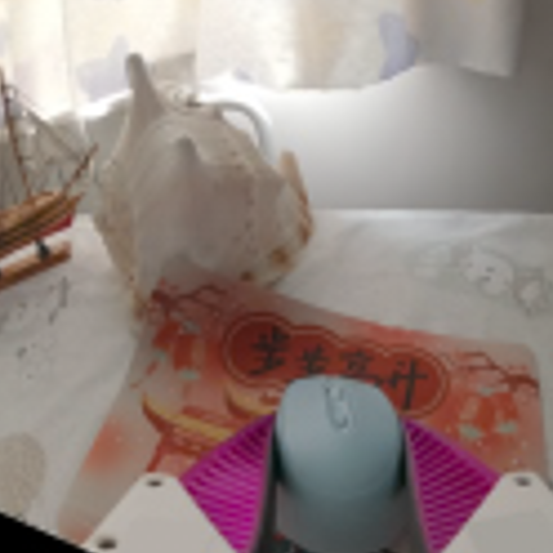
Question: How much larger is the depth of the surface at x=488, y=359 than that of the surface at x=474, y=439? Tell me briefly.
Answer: 42 mm.

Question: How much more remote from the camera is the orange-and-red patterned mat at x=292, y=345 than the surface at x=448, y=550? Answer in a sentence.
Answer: It's 192 mm farther away.

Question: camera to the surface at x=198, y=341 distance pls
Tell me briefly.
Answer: Depth: 252 mm.

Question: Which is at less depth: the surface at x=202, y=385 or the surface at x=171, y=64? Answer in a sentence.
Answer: The surface at x=202, y=385 is closer.

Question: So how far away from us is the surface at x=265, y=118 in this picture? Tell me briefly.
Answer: 544 mm, roughly.

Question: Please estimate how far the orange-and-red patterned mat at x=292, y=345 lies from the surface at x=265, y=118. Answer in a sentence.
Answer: It comes to 402 mm.

